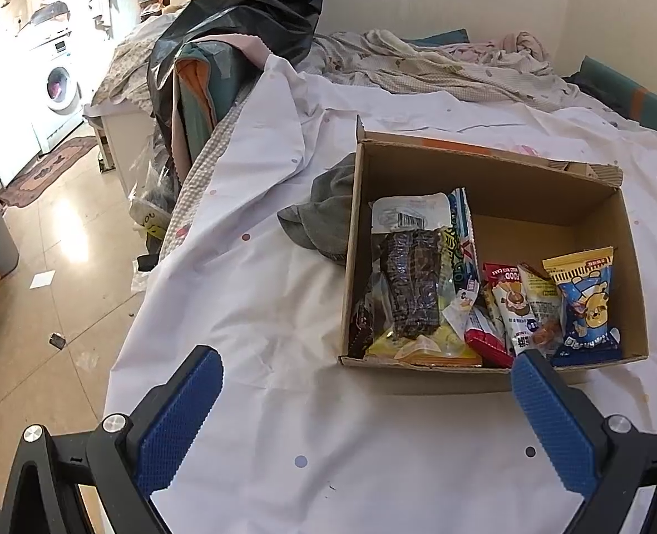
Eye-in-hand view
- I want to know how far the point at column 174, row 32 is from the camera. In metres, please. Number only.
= 0.626
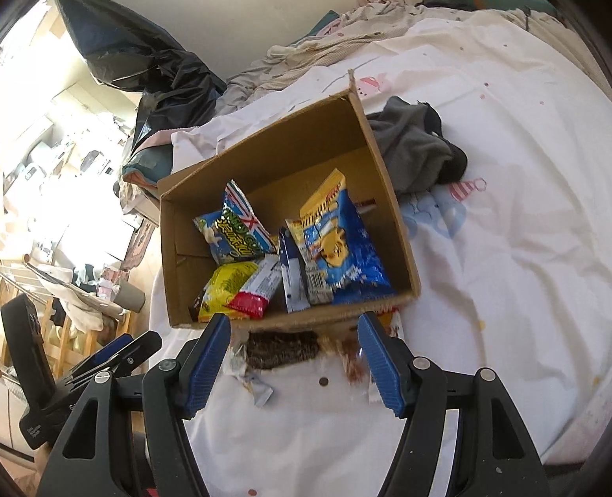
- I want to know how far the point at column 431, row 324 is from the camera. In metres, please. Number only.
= 0.201
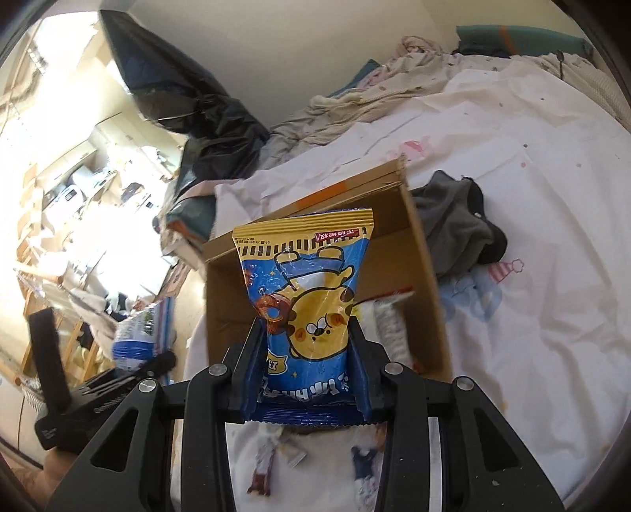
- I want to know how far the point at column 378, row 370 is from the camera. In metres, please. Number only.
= 0.076
